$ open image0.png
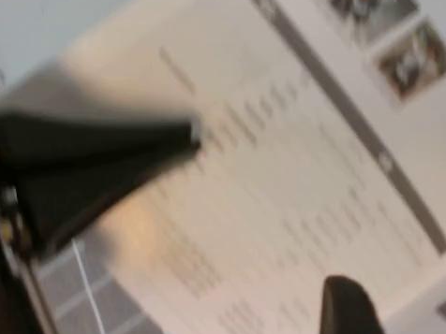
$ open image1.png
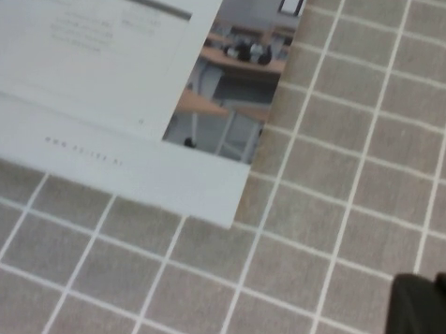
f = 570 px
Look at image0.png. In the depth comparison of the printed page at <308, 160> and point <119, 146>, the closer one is point <119, 146>.
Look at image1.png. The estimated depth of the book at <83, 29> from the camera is 408 mm.
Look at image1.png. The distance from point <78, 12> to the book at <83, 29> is 16 mm.
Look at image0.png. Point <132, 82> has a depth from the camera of 220 mm.
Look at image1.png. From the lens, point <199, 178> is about 366 mm away.
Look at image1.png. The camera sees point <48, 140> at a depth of 374 mm.
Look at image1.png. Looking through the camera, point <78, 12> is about 414 mm away.
